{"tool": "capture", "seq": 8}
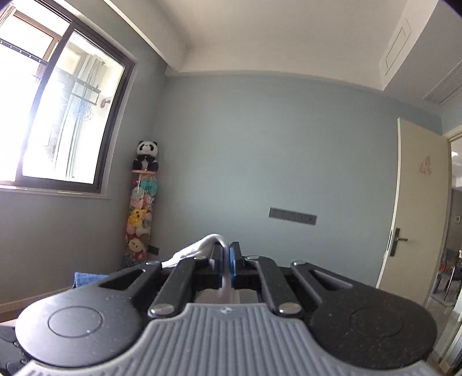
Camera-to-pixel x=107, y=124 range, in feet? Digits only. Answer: 5.6
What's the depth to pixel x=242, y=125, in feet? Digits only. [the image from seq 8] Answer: 6.6
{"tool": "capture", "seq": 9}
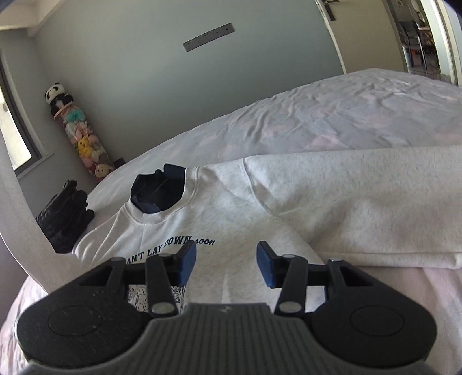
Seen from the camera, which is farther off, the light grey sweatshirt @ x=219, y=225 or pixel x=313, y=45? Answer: pixel x=313, y=45
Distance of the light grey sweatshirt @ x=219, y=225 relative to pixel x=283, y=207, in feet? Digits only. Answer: 0.3
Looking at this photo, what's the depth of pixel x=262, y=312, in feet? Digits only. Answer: 0.2
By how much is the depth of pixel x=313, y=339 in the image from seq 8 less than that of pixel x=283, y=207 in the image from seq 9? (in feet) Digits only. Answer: 0.8
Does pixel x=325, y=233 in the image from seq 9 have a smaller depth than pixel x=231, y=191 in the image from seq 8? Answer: Yep.
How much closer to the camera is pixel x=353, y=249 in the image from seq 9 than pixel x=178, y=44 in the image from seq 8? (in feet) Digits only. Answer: 5.8
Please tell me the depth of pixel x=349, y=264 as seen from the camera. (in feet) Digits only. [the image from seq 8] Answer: 5.3
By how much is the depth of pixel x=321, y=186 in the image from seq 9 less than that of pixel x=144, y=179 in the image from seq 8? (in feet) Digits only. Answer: 5.8
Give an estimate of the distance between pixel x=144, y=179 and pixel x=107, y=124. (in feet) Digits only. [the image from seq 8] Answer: 2.2
